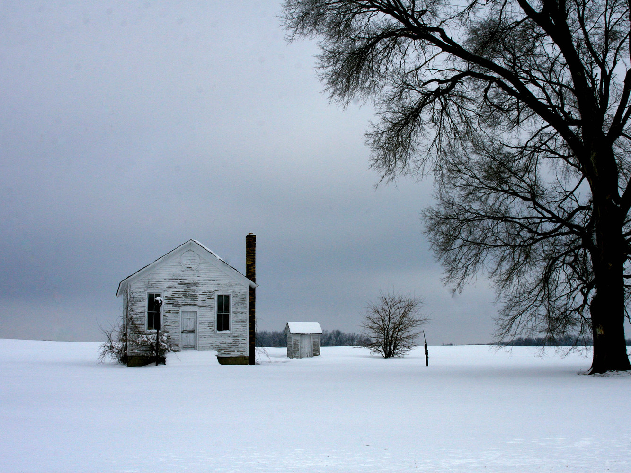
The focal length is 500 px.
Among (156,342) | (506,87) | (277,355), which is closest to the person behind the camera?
(506,87)

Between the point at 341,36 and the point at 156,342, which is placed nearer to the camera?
the point at 341,36

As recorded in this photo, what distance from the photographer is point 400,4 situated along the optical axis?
50.3 ft

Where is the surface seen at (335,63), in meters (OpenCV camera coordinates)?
(0.63, -5.48, 15.98)

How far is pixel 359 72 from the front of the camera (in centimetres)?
1607

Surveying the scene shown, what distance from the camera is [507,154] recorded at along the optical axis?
16644 millimetres

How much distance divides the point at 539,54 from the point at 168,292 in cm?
1732

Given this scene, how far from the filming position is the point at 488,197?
1645cm

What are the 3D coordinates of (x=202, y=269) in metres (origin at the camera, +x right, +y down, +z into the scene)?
(-5.15, 1.52, 22.96)

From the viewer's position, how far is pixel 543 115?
15535 mm

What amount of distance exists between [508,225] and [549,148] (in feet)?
11.1

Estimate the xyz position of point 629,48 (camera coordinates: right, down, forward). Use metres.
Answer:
(9.38, -5.61, 14.98)

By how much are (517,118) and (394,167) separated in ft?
16.1

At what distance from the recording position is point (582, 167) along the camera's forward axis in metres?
15.4

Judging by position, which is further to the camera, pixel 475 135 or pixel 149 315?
pixel 149 315

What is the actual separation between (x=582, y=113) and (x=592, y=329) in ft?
21.4

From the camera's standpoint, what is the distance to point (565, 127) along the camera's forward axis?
15381mm

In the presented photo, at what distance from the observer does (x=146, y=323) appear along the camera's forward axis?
2162cm

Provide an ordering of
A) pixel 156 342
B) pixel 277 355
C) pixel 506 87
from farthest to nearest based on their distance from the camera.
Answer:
pixel 277 355
pixel 156 342
pixel 506 87

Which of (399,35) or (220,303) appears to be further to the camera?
(220,303)

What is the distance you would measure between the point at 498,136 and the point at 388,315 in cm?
1887

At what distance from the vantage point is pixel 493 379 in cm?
1372

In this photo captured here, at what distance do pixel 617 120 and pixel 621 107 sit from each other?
16.2 inches
